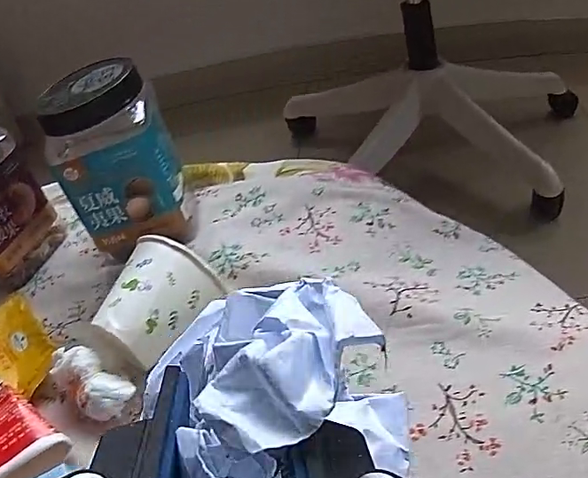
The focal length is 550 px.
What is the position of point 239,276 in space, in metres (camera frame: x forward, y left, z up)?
(0.426, 0.043, -0.029)

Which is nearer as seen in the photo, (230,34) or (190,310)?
(190,310)

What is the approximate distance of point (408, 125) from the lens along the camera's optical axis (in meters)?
0.879

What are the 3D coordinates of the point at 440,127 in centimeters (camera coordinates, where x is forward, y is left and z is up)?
(102.5, -28.7, 21.6)

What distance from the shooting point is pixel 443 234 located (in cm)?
47.2

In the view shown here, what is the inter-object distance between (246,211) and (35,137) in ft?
3.843

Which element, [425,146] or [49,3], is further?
[49,3]

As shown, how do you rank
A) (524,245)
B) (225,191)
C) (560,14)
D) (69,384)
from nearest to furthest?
(69,384) → (225,191) → (524,245) → (560,14)

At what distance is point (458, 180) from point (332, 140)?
11.68 inches

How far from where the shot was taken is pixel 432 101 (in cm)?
86.9

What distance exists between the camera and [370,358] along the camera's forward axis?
0.353m

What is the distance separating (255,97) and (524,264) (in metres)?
0.987

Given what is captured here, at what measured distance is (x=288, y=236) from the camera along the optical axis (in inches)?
18.00

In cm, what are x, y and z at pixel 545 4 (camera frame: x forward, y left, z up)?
(114.4, -62.4, 56.3)

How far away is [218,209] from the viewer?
51.0 centimetres

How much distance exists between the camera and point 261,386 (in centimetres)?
9.6

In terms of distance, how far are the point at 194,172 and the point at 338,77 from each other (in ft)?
2.752

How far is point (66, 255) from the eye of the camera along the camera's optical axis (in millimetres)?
509

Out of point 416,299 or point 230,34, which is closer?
point 416,299

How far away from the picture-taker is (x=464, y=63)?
1247 millimetres

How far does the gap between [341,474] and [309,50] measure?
4.236 feet

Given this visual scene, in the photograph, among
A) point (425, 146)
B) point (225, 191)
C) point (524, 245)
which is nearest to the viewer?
point (225, 191)

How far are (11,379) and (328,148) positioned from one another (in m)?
0.797
